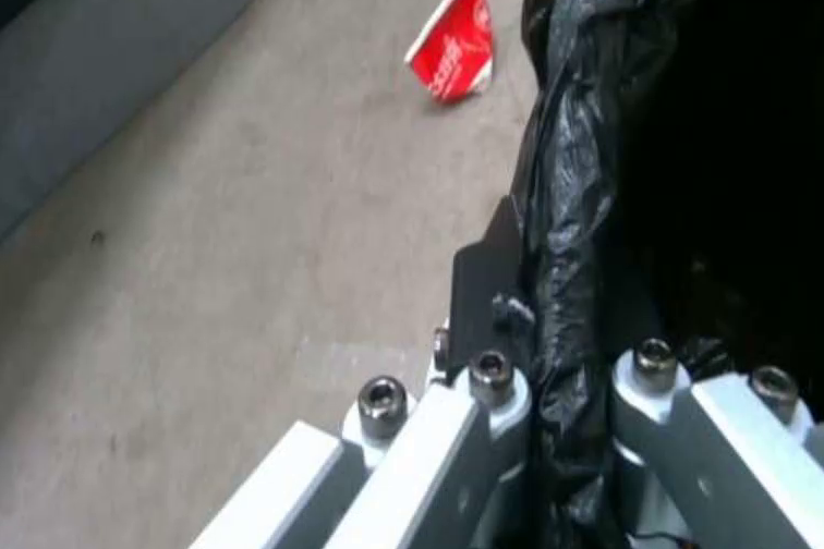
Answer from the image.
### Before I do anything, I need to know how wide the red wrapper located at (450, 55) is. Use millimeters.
Somewhere near 94 millimeters.

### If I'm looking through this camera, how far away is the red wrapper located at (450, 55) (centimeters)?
It's roughly 69.2 centimeters from the lens.

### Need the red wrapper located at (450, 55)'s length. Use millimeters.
It's 135 millimeters long.

